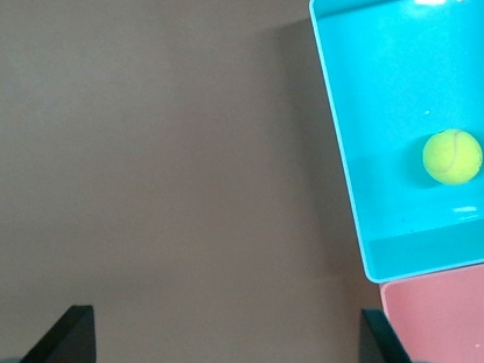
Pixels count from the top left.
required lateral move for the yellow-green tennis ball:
right
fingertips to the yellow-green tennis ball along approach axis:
35.5 centimetres
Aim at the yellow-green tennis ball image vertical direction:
up
